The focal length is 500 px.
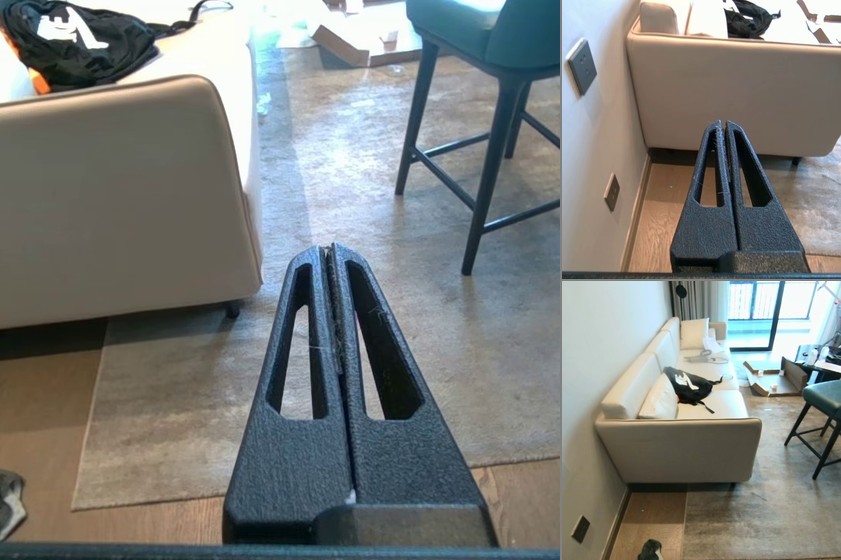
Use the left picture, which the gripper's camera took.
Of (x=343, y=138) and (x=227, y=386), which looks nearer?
(x=227, y=386)

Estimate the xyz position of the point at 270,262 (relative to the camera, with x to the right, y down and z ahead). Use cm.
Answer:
(-2.8, -4.8, 141.2)

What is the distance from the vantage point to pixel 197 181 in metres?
0.902

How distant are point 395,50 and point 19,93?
1.493 metres

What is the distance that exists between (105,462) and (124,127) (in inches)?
27.81

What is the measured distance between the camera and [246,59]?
139.1 cm

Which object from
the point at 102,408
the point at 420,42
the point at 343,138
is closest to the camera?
the point at 102,408

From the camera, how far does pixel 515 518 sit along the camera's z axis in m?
0.917

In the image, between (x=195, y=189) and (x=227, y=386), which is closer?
(x=195, y=189)

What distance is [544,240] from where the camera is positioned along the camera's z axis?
134.4cm

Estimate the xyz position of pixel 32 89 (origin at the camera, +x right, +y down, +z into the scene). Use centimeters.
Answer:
(-60.1, -46.2, 122.4)

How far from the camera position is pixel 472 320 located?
3.960ft

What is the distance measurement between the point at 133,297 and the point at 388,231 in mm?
735

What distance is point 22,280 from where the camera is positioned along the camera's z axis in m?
1.061

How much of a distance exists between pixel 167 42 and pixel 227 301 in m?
0.826

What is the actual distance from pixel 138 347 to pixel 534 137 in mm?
1408

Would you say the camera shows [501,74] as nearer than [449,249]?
Yes

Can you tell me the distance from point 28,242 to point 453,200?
1.139 metres

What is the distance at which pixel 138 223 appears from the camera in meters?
0.966

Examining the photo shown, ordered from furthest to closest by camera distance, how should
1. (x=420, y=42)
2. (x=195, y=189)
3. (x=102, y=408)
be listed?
(x=420, y=42), (x=102, y=408), (x=195, y=189)

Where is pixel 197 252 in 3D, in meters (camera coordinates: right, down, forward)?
(-0.171, -0.057, 1.033)

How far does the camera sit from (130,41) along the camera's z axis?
1.389 metres

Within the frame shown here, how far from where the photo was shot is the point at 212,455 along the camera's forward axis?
1065 mm
